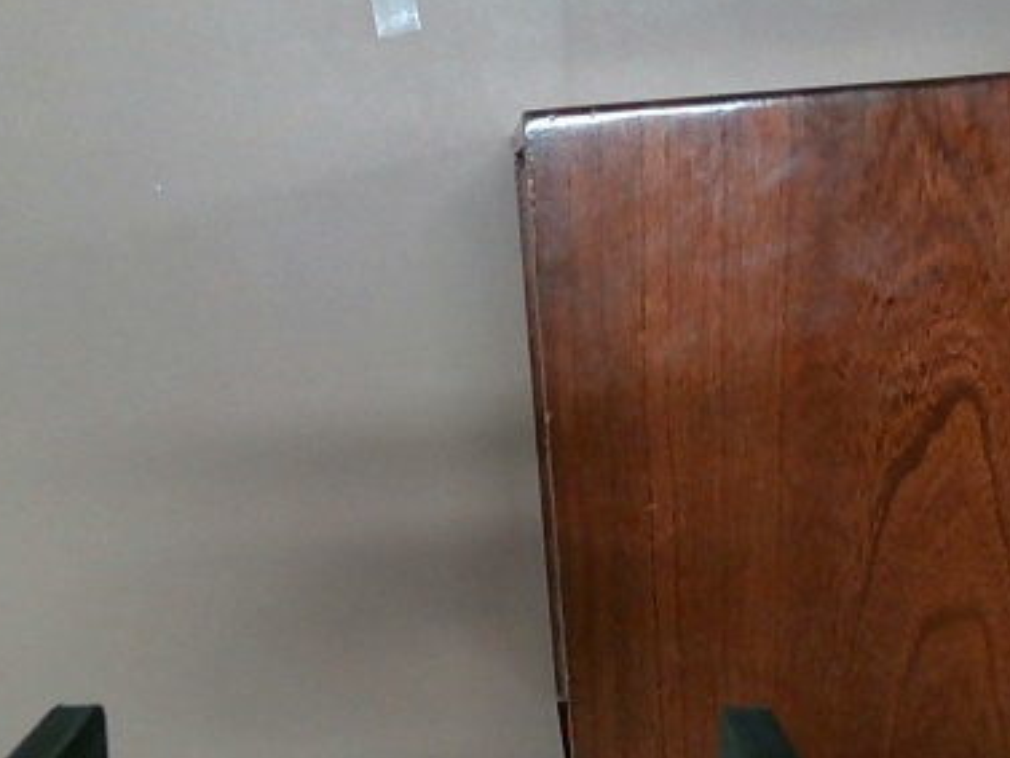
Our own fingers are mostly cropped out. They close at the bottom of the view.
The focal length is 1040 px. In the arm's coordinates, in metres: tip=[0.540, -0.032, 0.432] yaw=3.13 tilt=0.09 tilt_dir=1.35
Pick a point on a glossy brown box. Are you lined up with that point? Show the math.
Glossy brown box: pixel (880, 344)
Going straight down, the gripper lands at: (475, 318)
Offset right in the image ≈ 0.156 m
Offset up in the image ≈ 0.019 m (as if seen from straight overhead; perspective puts the point's pixel below the landing spot)
Image right, in the arm's axes = (cos(yaw), sin(yaw)) = (cos(3.13), sin(3.13)) = (-1.000, 0.012)
Image up, in the arm's axes = (-sin(yaw), cos(yaw)) = (-0.012, -1.000)
Move = offset right × image right + offset up × image up = 0.156 × (-1.000, 0.012) + 0.019 × (-0.012, -1.000) = (-0.156, -0.017) m
Target = tip + move = (0.540, -0.032) + (-0.156, -0.017) = (0.384, -0.049) m
Distance to move = √((-0.156)² + (-0.017)²) = 0.157 m
Lined up (within 0.02 m)? 0.157 ≥ 0.02, so no
